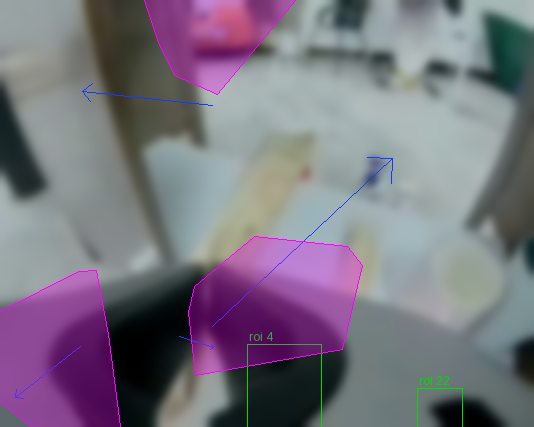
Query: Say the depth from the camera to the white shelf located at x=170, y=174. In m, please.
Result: 0.467 metres.
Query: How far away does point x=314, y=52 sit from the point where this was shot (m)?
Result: 2.583 metres.
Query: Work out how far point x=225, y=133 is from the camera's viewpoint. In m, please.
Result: 1.086 metres.
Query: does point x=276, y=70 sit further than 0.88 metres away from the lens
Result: Yes.
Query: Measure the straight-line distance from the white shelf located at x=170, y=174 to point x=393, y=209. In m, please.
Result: 0.421 metres.
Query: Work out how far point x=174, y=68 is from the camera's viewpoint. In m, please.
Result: 0.496 metres.
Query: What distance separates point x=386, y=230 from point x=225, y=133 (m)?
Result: 0.904 metres.
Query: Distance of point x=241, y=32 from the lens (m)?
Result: 2.211 metres.
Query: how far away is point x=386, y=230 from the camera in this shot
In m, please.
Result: 0.368 metres.
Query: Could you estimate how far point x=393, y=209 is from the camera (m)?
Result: 0.396 metres.
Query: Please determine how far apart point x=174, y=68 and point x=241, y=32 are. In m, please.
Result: 2.395 metres.
